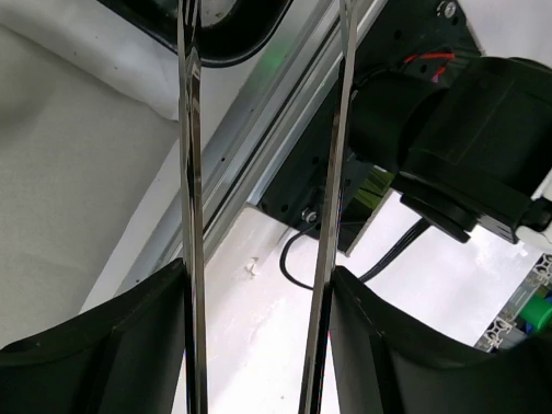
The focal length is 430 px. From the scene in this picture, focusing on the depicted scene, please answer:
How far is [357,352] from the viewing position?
0.088 m

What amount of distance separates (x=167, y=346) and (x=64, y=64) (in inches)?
5.82

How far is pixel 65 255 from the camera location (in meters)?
0.236

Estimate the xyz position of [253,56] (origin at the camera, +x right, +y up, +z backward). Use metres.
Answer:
(-0.013, 0.089, -0.258)

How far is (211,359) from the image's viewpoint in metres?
0.345

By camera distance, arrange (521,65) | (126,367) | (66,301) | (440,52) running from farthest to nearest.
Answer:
(440,52), (66,301), (521,65), (126,367)

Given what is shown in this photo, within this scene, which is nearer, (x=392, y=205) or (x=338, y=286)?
(x=338, y=286)

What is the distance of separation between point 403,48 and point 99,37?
200 millimetres

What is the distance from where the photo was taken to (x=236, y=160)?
0.983 ft

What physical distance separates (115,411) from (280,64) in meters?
0.253

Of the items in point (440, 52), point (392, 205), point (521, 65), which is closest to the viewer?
point (521, 65)

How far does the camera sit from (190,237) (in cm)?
14.2

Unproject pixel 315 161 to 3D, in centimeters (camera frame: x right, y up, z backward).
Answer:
(2.9, 3.3, -31.2)

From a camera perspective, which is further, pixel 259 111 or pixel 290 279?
pixel 290 279

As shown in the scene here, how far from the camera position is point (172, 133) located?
239 mm

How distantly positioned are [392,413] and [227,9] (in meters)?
0.227

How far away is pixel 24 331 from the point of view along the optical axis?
242mm

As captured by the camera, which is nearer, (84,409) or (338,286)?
(84,409)

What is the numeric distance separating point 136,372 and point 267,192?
0.713 feet

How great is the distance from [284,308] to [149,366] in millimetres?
272

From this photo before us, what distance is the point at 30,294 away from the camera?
0.769ft

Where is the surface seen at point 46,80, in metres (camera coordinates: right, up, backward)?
(-0.104, 0.057, -0.195)

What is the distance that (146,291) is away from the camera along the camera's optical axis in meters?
0.109
